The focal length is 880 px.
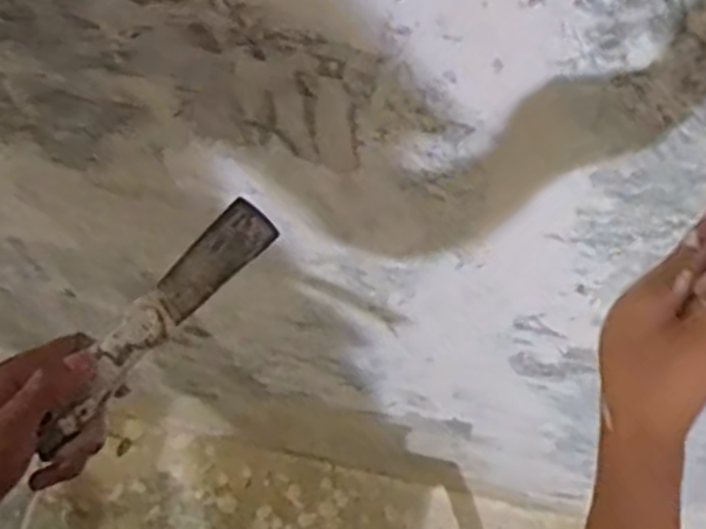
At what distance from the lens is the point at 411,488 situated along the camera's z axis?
1596mm

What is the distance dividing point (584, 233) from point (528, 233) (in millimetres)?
47

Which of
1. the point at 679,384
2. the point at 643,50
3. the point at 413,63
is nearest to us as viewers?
the point at 679,384

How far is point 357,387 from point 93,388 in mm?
669

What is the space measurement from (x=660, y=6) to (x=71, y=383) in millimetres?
392

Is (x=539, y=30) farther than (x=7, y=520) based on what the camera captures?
No

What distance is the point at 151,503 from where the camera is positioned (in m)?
1.681

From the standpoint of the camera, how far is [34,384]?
519mm

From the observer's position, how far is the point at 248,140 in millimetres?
686

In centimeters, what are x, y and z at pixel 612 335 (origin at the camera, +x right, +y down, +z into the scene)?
(13.1, 3.6, 44.0)

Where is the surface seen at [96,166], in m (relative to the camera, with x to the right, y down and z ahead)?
(-0.227, -0.087, 0.791)

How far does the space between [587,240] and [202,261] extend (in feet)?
0.988

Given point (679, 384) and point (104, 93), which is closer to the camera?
point (679, 384)

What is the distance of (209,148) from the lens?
2.321 ft

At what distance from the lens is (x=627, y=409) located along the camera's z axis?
0.440 m

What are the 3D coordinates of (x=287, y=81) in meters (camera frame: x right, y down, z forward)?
(-0.045, -0.125, 0.599)

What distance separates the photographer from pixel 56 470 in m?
0.541

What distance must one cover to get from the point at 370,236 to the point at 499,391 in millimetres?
408

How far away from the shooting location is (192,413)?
1719 millimetres

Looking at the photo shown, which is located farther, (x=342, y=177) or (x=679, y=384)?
(x=342, y=177)

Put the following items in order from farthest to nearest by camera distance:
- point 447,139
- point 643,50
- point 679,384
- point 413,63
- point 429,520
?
point 429,520
point 447,139
point 413,63
point 643,50
point 679,384

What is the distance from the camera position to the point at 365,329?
988 mm

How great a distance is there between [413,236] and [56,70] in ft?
1.003
